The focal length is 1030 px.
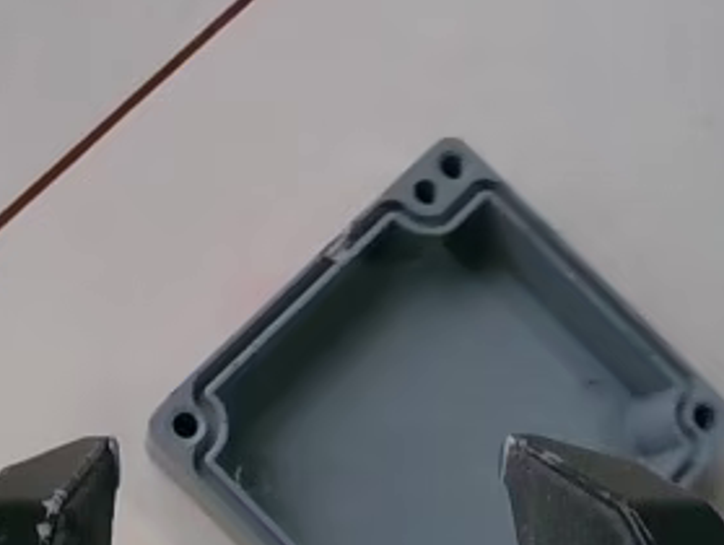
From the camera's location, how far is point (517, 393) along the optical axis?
18.3 centimetres

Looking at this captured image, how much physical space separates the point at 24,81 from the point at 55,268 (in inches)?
1.36

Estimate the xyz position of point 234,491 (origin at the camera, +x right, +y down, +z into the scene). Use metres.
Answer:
(-0.019, 0.033, 0.150)

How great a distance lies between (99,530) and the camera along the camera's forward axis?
0.084 m

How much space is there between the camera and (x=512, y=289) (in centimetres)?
19.0

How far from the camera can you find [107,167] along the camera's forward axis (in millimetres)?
176

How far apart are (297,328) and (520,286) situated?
4.3cm

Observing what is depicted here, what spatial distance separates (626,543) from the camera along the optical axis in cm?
7.5

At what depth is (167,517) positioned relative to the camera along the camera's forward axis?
0.158 meters

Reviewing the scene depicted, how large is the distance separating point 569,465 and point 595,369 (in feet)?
0.325

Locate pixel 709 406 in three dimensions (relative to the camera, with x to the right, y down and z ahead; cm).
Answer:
(5.8, 2.3, 18.0)

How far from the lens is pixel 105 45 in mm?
183

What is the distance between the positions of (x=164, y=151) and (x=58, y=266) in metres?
0.028

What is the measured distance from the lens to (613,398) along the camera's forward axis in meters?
0.189

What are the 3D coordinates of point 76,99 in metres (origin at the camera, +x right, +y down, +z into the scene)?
(-0.050, -0.030, 0.178)

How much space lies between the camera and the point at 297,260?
0.588 ft
